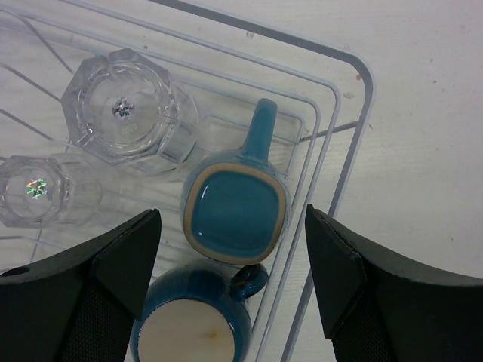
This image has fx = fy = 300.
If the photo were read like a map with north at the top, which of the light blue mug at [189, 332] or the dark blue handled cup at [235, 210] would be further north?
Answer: the dark blue handled cup
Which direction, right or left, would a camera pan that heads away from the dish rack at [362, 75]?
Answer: left
